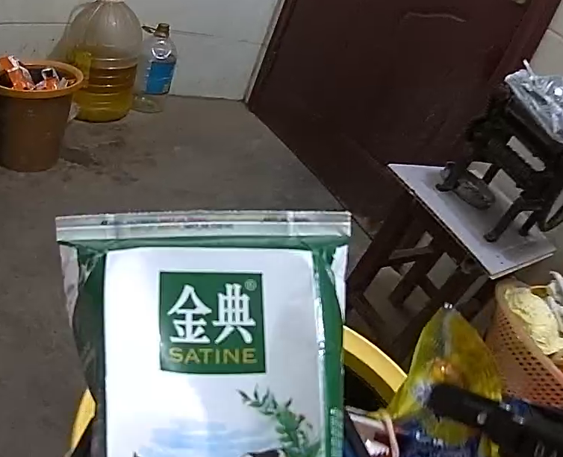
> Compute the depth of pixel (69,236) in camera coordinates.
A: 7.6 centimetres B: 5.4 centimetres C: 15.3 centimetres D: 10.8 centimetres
D
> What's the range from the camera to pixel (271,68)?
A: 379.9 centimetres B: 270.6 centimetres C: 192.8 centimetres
C
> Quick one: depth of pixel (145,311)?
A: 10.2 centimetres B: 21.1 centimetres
A
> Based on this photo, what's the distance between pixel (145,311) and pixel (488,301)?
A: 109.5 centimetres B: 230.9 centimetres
A
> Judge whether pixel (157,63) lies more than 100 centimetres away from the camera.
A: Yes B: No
A
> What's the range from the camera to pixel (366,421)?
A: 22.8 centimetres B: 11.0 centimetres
A
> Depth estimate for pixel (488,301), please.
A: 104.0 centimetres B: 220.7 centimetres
A
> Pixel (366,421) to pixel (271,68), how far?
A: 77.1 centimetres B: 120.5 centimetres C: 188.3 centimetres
C
